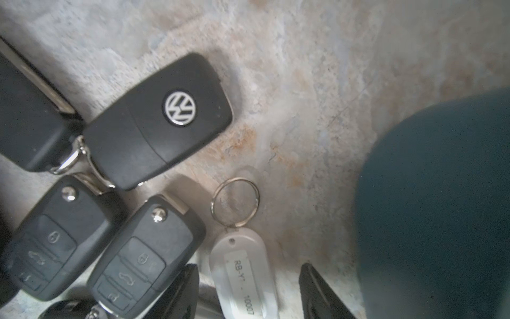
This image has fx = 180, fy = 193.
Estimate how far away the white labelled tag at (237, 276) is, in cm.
9.8
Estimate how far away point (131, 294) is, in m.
0.087
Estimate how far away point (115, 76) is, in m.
0.090
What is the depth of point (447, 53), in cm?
8.8
